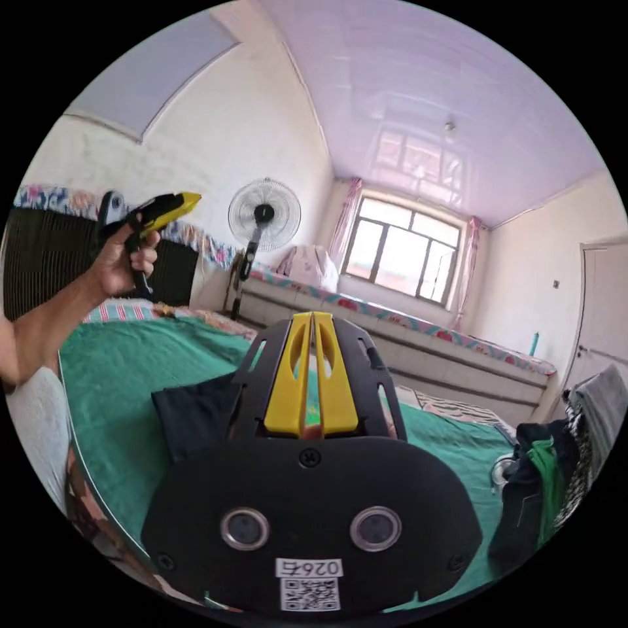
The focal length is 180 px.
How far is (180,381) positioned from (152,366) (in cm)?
30.1

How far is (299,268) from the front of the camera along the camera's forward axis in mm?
6253

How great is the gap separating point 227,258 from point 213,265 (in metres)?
0.394

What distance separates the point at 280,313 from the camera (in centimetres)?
388.9

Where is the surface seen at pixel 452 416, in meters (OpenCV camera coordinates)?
(1.595, 1.098, 1.566)

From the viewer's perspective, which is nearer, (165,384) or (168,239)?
(165,384)

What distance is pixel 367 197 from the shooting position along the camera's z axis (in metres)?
7.451

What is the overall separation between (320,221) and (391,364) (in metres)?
7.154

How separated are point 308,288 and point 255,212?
1.751 m

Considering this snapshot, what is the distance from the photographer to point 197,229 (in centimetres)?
265.2

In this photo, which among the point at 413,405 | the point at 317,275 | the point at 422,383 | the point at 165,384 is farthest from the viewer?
the point at 317,275

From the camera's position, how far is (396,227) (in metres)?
6.992

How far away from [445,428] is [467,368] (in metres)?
2.798

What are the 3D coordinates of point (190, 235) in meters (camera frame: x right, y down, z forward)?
(-2.115, -1.448, 2.542)

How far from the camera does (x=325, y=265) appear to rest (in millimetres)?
6440

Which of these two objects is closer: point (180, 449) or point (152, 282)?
point (180, 449)

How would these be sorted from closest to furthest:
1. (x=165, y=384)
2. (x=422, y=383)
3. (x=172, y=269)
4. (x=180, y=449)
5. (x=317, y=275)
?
(x=180, y=449) → (x=165, y=384) → (x=172, y=269) → (x=422, y=383) → (x=317, y=275)

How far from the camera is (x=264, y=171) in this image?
3.752 m

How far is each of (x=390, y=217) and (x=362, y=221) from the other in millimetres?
1303

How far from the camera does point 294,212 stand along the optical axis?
276.4 cm

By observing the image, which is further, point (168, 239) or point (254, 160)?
point (254, 160)

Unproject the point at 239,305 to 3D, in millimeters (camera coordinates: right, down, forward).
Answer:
(-1493, -304, 3523)

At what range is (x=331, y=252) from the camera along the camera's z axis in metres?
7.571
